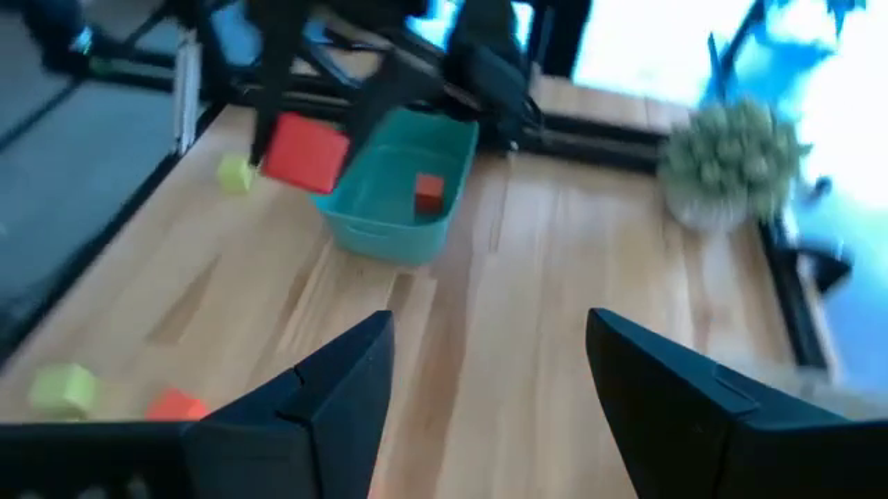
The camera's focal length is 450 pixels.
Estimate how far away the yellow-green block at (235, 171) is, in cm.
53.8
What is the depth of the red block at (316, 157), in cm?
21.6
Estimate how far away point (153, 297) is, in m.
0.450
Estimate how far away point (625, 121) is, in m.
0.655
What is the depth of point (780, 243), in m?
0.505
